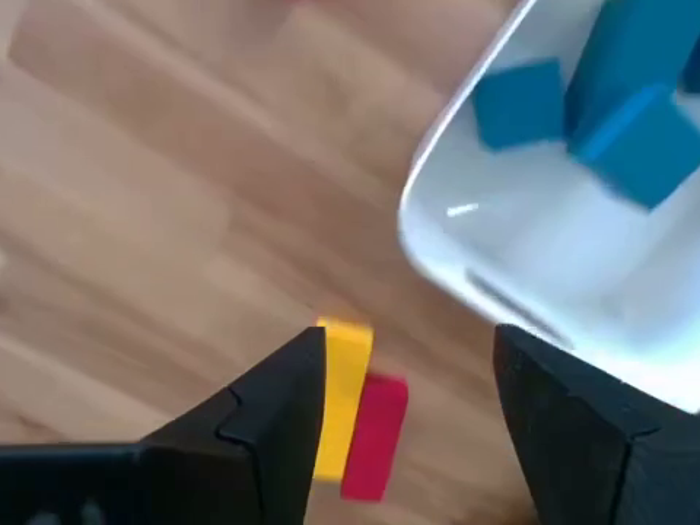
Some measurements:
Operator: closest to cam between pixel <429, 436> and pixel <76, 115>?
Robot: The nearer one is pixel <76, 115>.
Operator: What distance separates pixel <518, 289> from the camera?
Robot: Around 24 cm.
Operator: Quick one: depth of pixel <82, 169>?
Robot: About 23 cm from the camera.
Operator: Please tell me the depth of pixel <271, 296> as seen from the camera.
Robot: 25 cm or so.
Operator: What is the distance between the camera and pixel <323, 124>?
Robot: 22 cm.
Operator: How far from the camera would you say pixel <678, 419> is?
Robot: I'd say 6 cm.
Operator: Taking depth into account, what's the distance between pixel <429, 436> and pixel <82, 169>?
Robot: I'd say 23 cm.
